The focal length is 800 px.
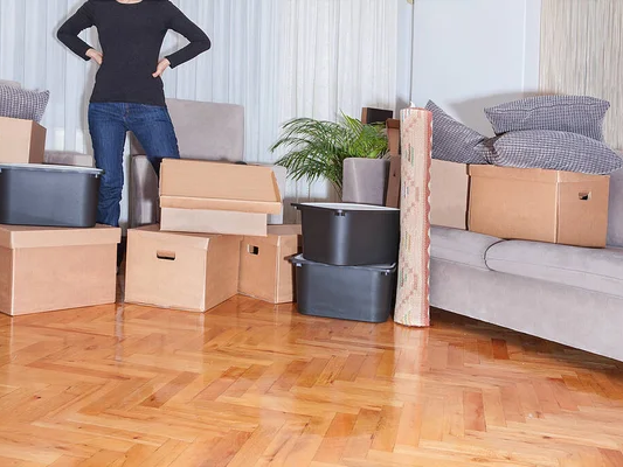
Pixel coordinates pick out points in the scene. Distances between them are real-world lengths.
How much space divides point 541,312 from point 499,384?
379 millimetres

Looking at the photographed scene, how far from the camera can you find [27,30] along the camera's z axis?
15.1 feet

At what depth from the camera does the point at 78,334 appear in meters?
2.64

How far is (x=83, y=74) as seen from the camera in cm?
480

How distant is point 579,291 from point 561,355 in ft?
1.17

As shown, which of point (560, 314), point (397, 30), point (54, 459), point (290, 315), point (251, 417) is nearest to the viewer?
point (54, 459)

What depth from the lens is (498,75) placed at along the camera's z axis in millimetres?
4561

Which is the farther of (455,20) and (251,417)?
(455,20)

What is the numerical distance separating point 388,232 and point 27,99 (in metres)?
1.85

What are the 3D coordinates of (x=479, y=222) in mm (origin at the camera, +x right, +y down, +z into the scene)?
(622, -41, 2948)

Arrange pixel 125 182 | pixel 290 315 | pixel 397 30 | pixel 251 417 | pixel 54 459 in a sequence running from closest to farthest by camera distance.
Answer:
1. pixel 54 459
2. pixel 251 417
3. pixel 290 315
4. pixel 125 182
5. pixel 397 30

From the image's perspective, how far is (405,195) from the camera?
2955 millimetres

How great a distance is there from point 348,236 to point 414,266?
268 millimetres

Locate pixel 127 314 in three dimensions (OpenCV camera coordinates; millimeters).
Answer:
(-687, 304, 2992)

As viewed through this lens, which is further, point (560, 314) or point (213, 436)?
point (560, 314)

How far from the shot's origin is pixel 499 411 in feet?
6.53

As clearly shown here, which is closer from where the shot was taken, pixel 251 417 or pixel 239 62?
pixel 251 417

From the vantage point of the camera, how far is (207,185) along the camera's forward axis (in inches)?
126

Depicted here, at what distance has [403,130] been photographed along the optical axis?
296 cm

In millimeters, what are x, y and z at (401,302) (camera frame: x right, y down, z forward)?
(339, 262, 3006)

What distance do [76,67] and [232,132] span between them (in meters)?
1.04

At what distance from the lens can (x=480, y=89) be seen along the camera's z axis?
466cm

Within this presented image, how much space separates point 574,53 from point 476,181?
7.32ft
